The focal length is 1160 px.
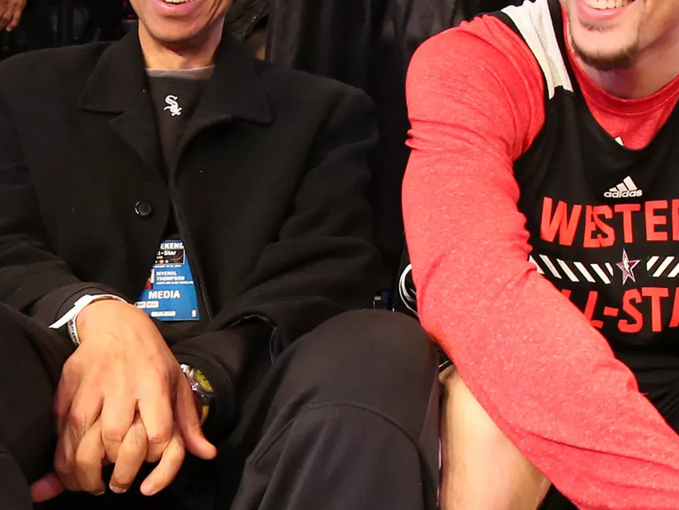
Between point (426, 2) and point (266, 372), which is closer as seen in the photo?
point (266, 372)

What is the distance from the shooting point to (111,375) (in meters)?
1.33

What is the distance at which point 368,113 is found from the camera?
180cm

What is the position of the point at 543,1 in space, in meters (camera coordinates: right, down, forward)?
(0.28, -0.35, 1.58)

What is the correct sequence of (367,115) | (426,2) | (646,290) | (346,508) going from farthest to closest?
1. (426,2)
2. (367,115)
3. (646,290)
4. (346,508)

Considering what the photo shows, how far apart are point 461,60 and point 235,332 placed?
0.46 meters

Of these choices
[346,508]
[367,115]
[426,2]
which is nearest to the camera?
[346,508]

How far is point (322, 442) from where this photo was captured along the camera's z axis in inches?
46.1

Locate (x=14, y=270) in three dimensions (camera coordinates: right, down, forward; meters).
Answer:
(-0.43, 0.02, 1.59)

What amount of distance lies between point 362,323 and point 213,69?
2.28 feet

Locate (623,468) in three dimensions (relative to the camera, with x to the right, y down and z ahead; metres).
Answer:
(0.28, 0.21, 1.15)

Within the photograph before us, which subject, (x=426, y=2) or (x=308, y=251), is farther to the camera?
(x=426, y=2)

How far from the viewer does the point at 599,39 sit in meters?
1.44

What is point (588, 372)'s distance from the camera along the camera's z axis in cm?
118

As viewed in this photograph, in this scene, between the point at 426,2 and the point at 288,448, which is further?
the point at 426,2

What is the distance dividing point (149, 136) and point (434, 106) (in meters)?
0.50

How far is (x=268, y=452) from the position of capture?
4.03ft

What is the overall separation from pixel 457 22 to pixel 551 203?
4.87 ft

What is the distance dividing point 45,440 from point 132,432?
0.35 ft

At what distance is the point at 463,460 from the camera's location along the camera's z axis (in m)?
1.24

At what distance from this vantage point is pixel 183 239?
1.68m

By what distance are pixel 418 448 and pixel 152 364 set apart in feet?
1.13

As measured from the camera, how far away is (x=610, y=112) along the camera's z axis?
1.50 metres
